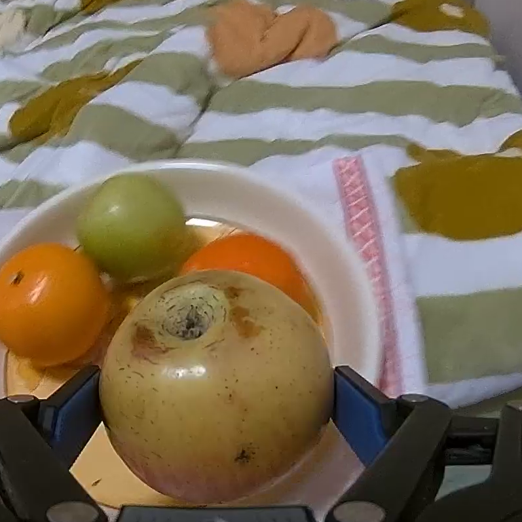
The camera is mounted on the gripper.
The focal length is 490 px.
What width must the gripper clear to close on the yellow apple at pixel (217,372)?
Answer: 60 millimeters.
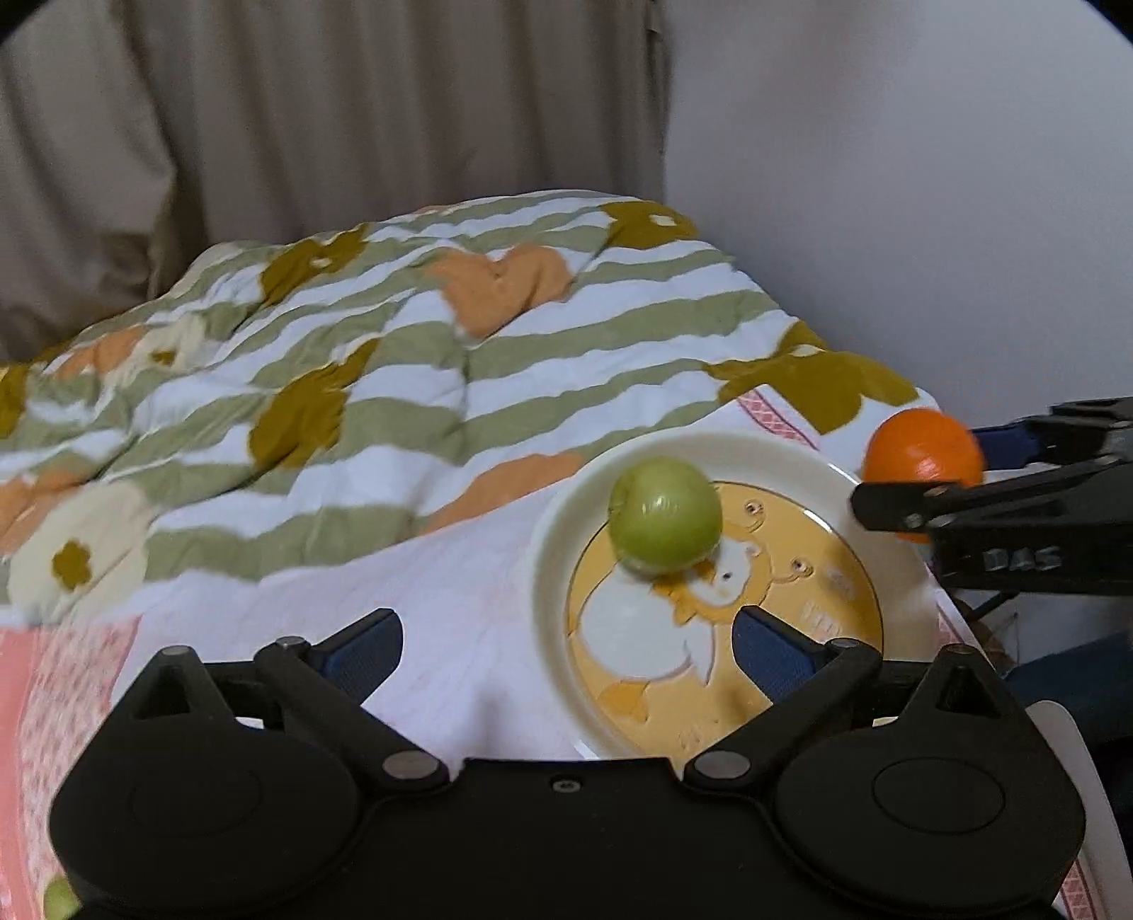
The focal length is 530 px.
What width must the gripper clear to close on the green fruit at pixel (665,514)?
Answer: 54 millimeters.
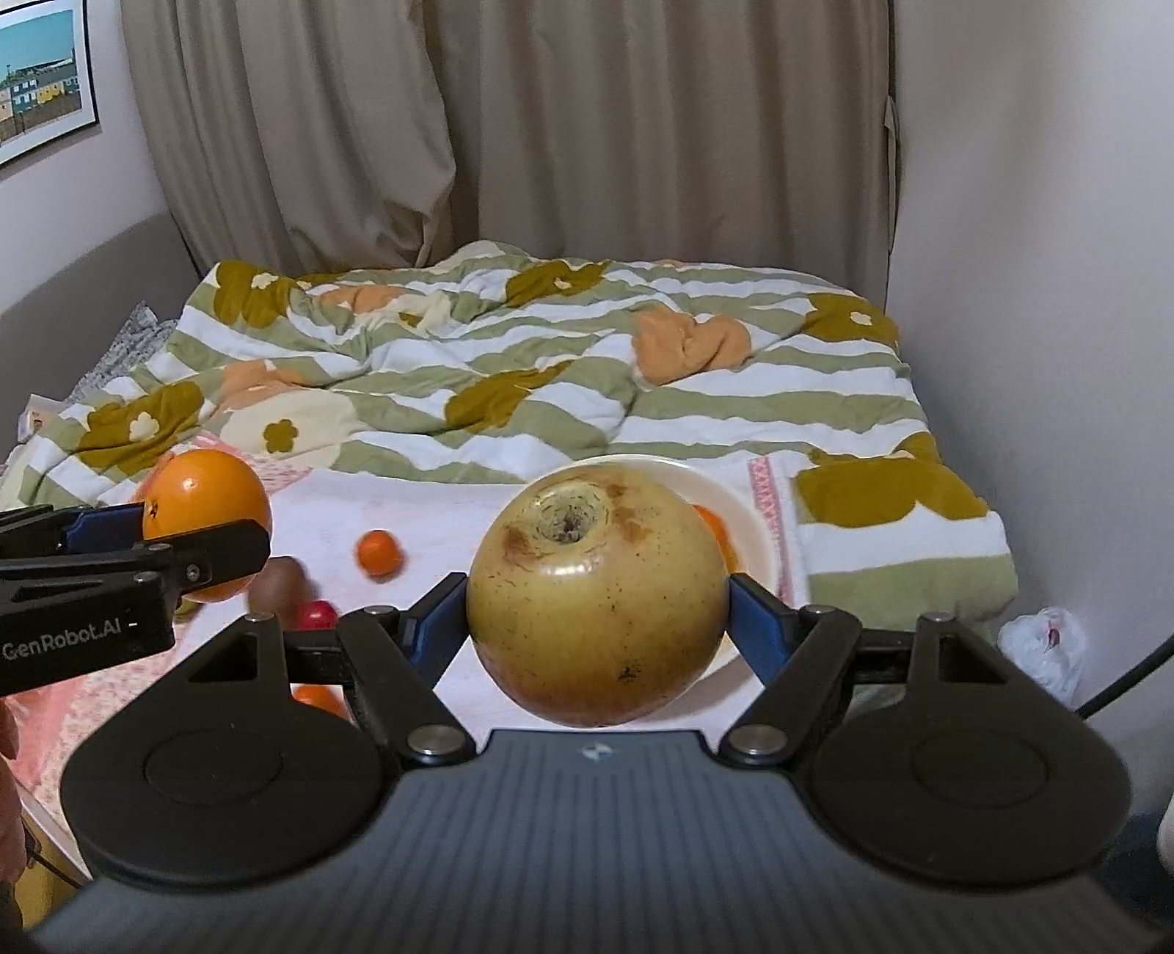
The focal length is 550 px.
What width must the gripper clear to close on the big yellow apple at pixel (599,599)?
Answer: 61 millimeters.
